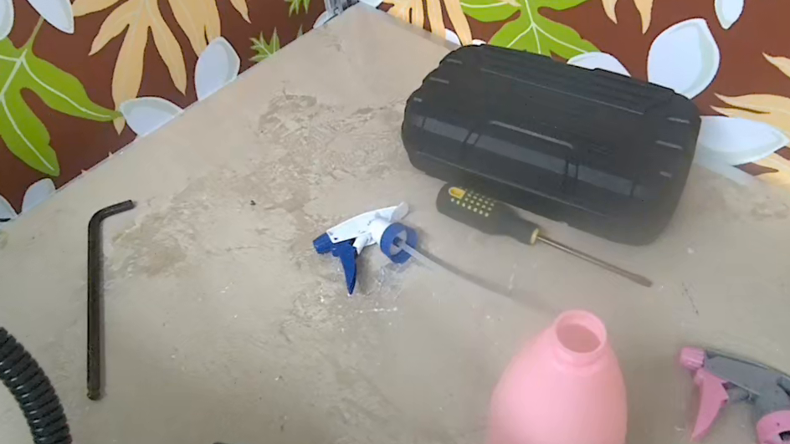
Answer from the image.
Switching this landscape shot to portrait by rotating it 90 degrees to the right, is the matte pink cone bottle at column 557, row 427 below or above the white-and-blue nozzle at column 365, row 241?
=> below
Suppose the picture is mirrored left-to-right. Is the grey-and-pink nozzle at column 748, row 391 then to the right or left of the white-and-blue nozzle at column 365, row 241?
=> left
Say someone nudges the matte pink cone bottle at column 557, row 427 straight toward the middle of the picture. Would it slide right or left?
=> left
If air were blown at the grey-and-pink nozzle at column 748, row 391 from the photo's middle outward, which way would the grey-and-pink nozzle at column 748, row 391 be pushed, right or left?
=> right
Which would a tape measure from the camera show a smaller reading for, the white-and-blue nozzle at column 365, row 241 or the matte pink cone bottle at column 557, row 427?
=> the matte pink cone bottle
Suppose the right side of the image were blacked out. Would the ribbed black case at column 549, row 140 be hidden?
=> yes
